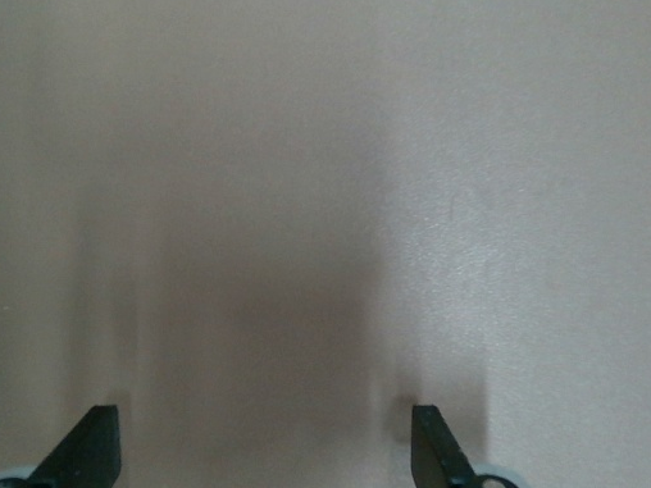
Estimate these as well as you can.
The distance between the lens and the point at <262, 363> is 6.3 inches.
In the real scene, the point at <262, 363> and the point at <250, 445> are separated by 1.0 inches, point to point.
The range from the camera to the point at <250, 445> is 6.3 inches.
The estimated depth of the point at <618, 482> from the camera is 6.2 inches.
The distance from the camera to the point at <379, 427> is 6.3 inches.
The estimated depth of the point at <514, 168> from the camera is 6.3 inches.
